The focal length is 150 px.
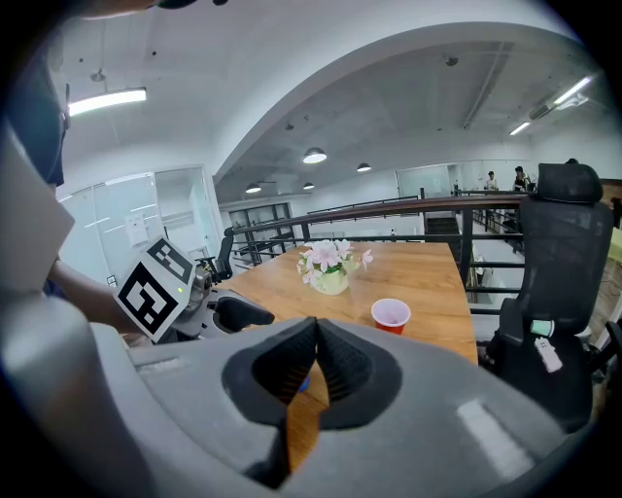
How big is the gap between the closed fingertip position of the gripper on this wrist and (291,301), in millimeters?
404

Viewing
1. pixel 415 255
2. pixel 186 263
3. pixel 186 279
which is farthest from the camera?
pixel 415 255

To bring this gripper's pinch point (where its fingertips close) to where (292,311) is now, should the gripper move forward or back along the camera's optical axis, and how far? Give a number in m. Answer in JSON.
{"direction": "forward", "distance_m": 0.317}

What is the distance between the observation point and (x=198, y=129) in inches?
78.46

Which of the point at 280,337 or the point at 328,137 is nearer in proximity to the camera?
the point at 280,337

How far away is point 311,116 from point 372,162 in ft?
10.93

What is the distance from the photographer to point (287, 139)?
354.1cm

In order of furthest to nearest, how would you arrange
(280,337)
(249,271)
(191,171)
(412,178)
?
(412,178), (191,171), (249,271), (280,337)

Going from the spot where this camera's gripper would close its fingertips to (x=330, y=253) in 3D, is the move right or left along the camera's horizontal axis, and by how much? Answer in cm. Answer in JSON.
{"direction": "right", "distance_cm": 5.2}

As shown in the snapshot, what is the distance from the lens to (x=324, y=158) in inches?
119.70

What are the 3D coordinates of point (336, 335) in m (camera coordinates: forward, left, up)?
(0.080, -0.013, -0.054)

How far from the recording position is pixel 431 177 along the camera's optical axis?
13.783 ft

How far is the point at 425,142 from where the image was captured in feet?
11.86

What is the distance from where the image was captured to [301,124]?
3030 millimetres

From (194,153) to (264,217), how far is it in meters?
3.98

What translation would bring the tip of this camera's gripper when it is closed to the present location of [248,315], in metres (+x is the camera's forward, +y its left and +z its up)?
(0.106, 0.100, -0.061)

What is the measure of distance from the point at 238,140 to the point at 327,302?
2.27 m

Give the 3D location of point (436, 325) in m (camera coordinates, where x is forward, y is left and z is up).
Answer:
(0.252, -0.278, -0.182)

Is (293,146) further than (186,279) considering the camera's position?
Yes

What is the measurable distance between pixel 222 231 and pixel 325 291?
2885mm

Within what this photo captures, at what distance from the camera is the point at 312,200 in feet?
21.41

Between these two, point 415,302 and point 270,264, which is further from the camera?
point 270,264

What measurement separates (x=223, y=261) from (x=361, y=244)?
2.21m

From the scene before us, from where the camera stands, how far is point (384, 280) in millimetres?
485

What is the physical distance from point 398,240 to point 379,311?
81.7 centimetres

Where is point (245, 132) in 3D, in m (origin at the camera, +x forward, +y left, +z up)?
(1.496, 0.879, 1.432)

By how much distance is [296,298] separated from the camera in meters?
0.49
